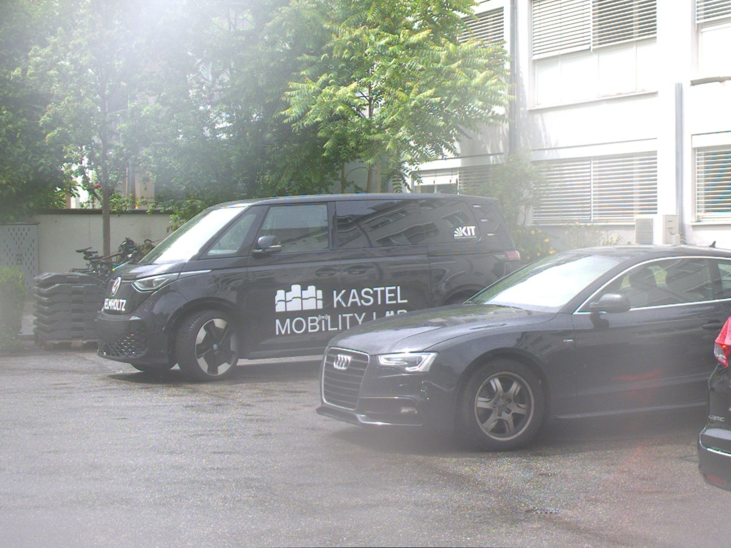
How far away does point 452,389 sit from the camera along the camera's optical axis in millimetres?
10518

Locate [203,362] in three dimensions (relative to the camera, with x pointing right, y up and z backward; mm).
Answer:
(-1620, -885, -15687)

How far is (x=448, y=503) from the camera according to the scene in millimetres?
8885

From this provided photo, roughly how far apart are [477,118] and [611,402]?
16708mm

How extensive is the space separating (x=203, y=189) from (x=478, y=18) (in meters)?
6.83

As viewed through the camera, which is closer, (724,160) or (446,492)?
(446,492)

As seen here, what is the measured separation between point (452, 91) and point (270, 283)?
38.2 ft

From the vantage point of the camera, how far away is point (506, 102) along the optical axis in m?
27.2

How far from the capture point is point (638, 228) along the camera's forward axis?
27.0m

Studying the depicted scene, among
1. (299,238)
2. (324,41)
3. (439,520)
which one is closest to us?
(439,520)

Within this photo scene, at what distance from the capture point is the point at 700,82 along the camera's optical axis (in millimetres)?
25215

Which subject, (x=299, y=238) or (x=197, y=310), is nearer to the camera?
(x=197, y=310)

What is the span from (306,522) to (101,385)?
24.7ft

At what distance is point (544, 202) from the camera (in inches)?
1070

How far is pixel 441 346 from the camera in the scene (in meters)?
10.5

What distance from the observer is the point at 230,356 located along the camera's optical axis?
52.3 ft

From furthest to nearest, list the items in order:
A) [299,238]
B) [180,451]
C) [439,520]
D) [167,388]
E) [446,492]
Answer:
1. [299,238]
2. [167,388]
3. [180,451]
4. [446,492]
5. [439,520]

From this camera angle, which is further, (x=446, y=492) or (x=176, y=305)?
(x=176, y=305)

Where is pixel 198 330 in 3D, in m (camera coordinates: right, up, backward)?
(-1.68, -0.56, -15.67)

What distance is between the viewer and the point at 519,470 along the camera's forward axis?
10.1m

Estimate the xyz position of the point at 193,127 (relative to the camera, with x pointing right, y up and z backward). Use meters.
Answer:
(-3.07, 2.60, -27.89)

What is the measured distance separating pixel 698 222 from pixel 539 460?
1537 centimetres

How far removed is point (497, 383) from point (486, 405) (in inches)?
7.0
